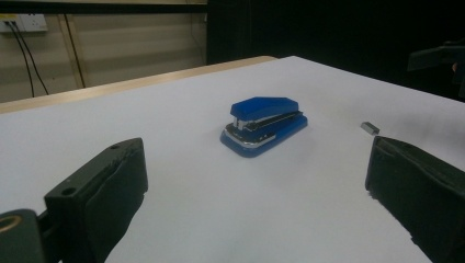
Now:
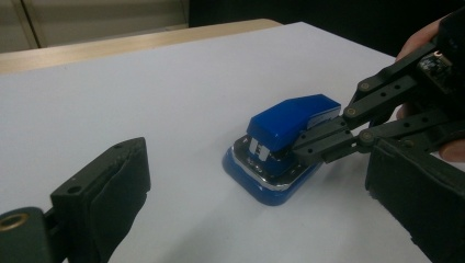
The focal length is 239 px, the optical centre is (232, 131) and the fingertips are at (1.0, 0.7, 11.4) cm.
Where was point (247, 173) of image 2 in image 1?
[233, 140]
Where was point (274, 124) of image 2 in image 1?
[245, 106]
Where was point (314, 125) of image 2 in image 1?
[277, 112]
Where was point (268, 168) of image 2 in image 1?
[246, 136]
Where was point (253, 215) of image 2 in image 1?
[235, 165]
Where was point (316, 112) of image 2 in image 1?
[277, 104]
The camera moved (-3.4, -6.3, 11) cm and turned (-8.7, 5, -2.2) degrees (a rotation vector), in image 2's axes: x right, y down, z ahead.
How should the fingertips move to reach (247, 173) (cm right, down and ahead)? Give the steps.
Same point in image 1: (233, 140)
Lens distortion: small
Corrected for the turn = (233, 140) rotated by (8.7, -5, 2.2) degrees = (212, 103)
Parallax in y = 103 - 173 = -70 px
Pixels from centre = 103 - 131 = -28 px
Depth = (focal length * move down - pixels from centre * move ahead) / parallax = (239 * (-6.3) - (-28) * 11) / (-70) = (-1505.7 - (-308)) / (-70) = -1197.7 / (-70) = 17.1 cm
Right of the camera = (x - centre x) * depth / focal length = (247 - 232) * 17.1 / 239 = 1.1 cm
Down from the camera = (y - centre y) * depth / focal length = (173 - 131) * 17.1 / 239 = 3.0 cm
From the fingertips = (right, down, depth) - fingertips = (1.1, 3.0, 17.1) - (1.0, 0.7, 11.4) = (0.1, 2.3, 5.7) cm
Between the fingers? no
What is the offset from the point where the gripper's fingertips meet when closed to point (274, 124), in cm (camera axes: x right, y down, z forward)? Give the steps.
Same point in image 1: (245, 106)
Lens distortion: small
Corrected for the turn = (245, 106) rotated by (8.7, -5, 2.2) degrees = (226, 69)
Parallax in y = 69 - 124 = -55 px
Pixels from centre = 69 - 131 = -62 px
Depth = (focal length * move down - pixels from centre * move ahead) / parallax = (239 * (-6.3) - (-62) * 11) / (-55) = (-1505.7 - (-682)) / (-55) = -823.7 / (-55) = 15.0 cm
Right of the camera = (x - centre x) * depth / focal length = (274 - 232) * 15.0 / 239 = 2.6 cm
Down from the camera = (y - centre y) * depth / focal length = (124 - 131) * 15.0 / 239 = -0.4 cm
From the fingertips = (right, down, depth) - fingertips = (2.6, -0.4, 15.0) - (1.0, 0.7, 11.4) = (1.6, -1.1, 3.6) cm
Between the fingers? no
